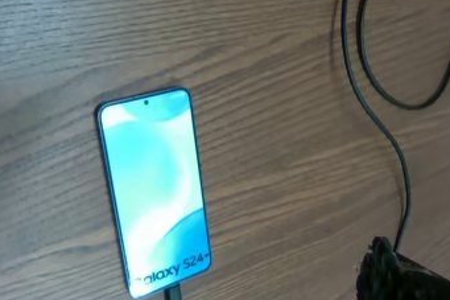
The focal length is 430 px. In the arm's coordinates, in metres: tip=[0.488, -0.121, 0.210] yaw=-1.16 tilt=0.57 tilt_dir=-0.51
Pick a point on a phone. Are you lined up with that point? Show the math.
Phone: at (145, 122)
Going straight down, the gripper lands at: (14, 130)
Gap right in the image ≈ 0.091 m
Gap up in the image ≈ 0.002 m
Image right, in the arm's axes = (cos(yaw), sin(yaw)) = (cos(-1.16), sin(-1.16)) = (0.399, -0.917)
Image up, in the arm's axes = (-sin(yaw), cos(yaw)) = (0.917, 0.399)
Move = gap right × image right + gap up × image up = 0.091 × (0.399, -0.917) + 0.002 × (0.917, 0.399) = (0.038, -0.083) m
New position = tip + move = (0.488, -0.121) + (0.038, -0.083) = (0.526, -0.204) m
Length of the move = √(0.038² + (-0.083)²) = 0.091 m
Lined up (within 0.02 m)? 0.091 ≥ 0.02, so no
